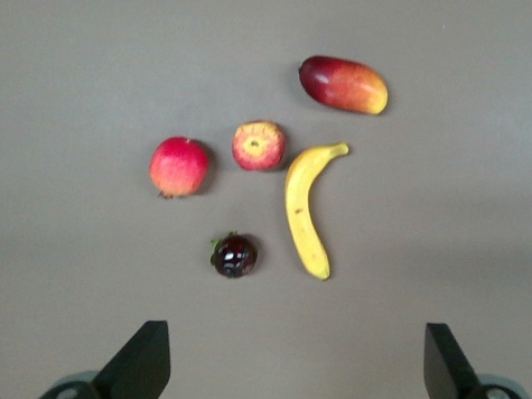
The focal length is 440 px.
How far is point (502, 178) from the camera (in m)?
0.61
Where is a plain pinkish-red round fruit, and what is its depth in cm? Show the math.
Location: (179, 160)
Endpoints: (149, 167), (207, 167)
Apparent size = 207 - 149 = 58 px
Real size ≈ 7.4 cm
Distance from the camera = focal length * real size / apparent size = 440 * 7.4 / 58 = 56.1 cm
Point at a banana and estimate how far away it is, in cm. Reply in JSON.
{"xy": [314, 159], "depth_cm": 58.2}
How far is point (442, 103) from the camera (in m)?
0.60
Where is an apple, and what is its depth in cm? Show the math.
Location: (259, 140)
Endpoints: (232, 145), (285, 145)
Apparent size = 285 - 232 = 53 px
Real size ≈ 6.7 cm
Distance from the camera = focal length * real size / apparent size = 440 * 6.7 / 53 = 55.6 cm
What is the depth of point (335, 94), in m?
0.56
